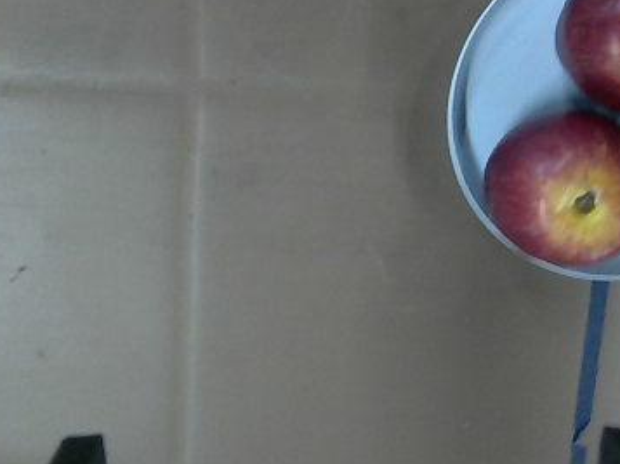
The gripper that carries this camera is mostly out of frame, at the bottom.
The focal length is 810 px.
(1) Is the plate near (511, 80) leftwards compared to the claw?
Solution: No
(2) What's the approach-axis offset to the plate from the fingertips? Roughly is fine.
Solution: 11 inches more.
